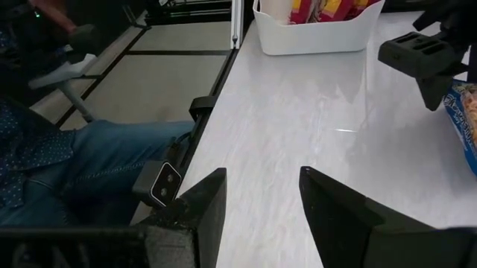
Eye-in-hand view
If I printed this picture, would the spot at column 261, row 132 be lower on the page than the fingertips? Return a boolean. False
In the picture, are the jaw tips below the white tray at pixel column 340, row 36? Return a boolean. True
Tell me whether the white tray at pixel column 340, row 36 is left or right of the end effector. Right
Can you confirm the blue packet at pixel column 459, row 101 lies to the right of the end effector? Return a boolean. True
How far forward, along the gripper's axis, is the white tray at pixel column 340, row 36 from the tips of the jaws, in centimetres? About 31.1 centimetres
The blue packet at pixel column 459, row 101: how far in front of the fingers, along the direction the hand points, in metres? About 0.167 metres
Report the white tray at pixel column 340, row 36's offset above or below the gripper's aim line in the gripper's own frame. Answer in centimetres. Up 6.8 centimetres
